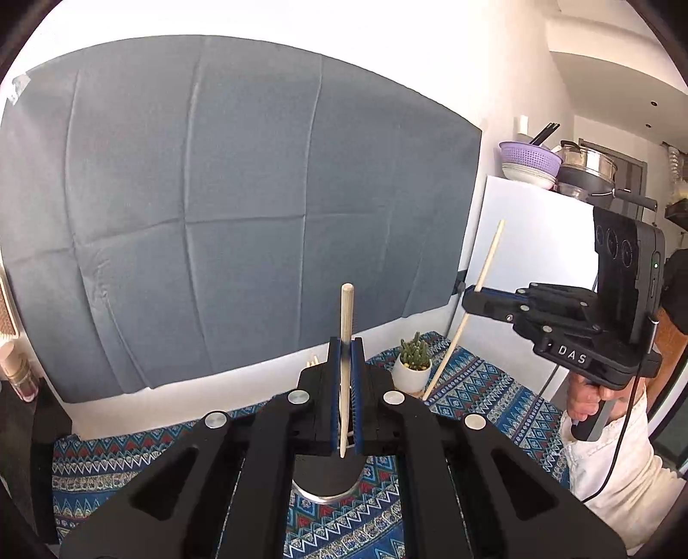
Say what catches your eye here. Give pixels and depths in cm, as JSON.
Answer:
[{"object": "white pot", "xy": [412, 368], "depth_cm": 48.7}, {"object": "wooden chopstick", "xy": [346, 318], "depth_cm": 11.9}, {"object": "grey cloth", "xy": [241, 207], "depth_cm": 38.2}, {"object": "blue patterned tablecloth", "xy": [477, 387], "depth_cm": 52.6}, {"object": "white fridge", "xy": [538, 241], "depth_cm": 65.6}, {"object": "black utensil cup", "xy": [327, 480], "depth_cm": 25.2}]

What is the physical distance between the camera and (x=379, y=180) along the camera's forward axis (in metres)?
0.518

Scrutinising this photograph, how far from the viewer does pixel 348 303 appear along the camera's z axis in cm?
11.6

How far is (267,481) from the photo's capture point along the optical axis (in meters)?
0.044

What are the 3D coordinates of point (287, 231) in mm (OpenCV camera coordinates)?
(-95, -83, 446)

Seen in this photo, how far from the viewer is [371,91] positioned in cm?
41.8

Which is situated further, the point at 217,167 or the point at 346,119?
the point at 346,119

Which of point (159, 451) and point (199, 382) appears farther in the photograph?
point (199, 382)

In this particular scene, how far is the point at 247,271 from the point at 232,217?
0.097 meters

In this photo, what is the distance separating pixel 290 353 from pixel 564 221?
0.848 m

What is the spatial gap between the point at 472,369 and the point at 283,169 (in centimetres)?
62.0

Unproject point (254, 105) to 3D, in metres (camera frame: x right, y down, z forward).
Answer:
(-0.133, -0.266, 0.324)

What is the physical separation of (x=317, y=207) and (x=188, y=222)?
0.741ft

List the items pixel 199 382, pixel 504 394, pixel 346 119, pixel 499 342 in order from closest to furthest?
pixel 346 119, pixel 199 382, pixel 504 394, pixel 499 342

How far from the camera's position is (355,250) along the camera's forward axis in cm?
55.3

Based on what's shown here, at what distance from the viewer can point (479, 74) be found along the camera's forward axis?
0.563 m

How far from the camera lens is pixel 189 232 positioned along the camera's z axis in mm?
347

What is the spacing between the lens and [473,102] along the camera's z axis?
59.5cm
